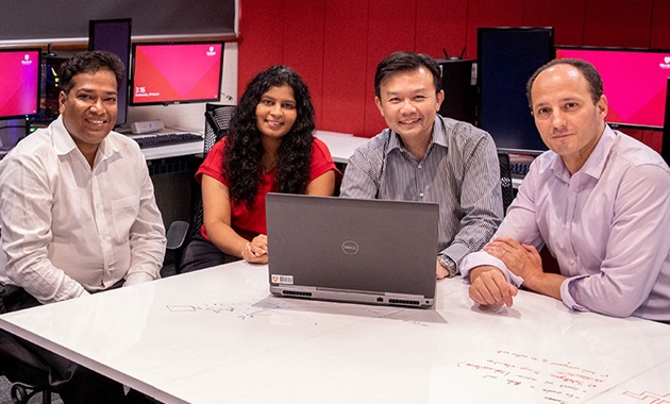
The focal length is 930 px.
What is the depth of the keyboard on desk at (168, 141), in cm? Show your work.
Endpoints: (137, 143), (200, 135)
Physical size ≈ 35.6 cm
Apparent size = √((200 - 137)² + (143 - 135)²) = 64 px
Distance from the camera = focal length × physical size / apparent size = 930 × 35.6 / 64 = 517.3 cm
